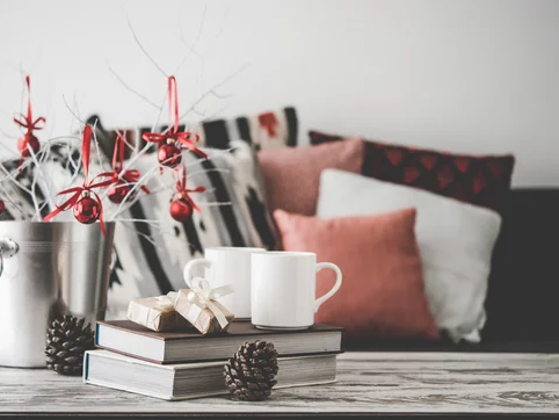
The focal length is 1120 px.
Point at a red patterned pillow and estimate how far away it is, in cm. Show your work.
Pixel: (436, 171)
Edge pixels: (311, 143), (508, 187)
Size in pixels = √((508 - 311)² + (187 - 143)²) = 202 px
True size ≈ 42.6 cm
Depth = focal length × true size / size in pixels = 1120 × 42.6 / 202 = 236.2 cm
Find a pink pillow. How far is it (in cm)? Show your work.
Pixel: (367, 273)
Edge pixels: (277, 210), (435, 339)
Size in pixels = √((435 - 277)² + (339 - 210)²) = 204 px
True size ≈ 37.2 cm
Depth = focal length × true size / size in pixels = 1120 × 37.2 / 204 = 204.2 cm
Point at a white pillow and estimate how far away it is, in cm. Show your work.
Pixel: (436, 241)
Edge pixels: (325, 169), (485, 292)
Size in pixels = √((485 - 325)² + (292 - 169)²) = 202 px
True size ≈ 39.2 cm
Depth = focal length × true size / size in pixels = 1120 × 39.2 / 202 = 217.3 cm
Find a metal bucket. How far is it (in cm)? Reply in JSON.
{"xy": [40, 282], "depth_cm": 157.3}
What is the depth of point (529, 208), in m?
2.370
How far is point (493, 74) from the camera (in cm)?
264.9
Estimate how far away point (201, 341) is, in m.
1.437
